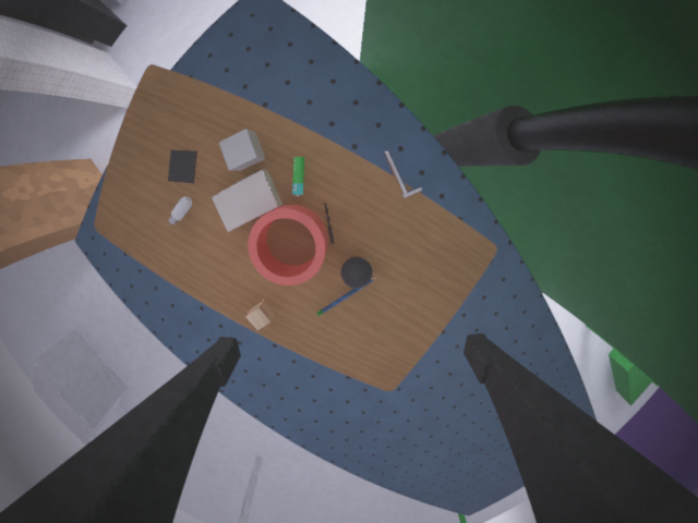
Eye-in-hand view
Depth reading at the battery at (298,175)?
[A] 13.9 inches
[B] 1.8 inches
[C] 7.0 inches
[D] 3.6 inches
=> A
what depth is the ball at (356,272) at
[A] 14.3 inches
[B] 7.3 inches
=> A
From this vantage point, how far off is the box at (247,199)?
[A] 8.3 inches
[B] 22.9 inches
[C] 13.8 inches
[D] 38.0 inches
=> C
Which has the lower depth value, the cube at (241,150) or pixel (412,248)?
[A] pixel (412,248)
[B] the cube at (241,150)
=> B
Quick one: depth of the pencil at (343,298)?
[A] 32.4 inches
[B] 16.2 inches
=> B
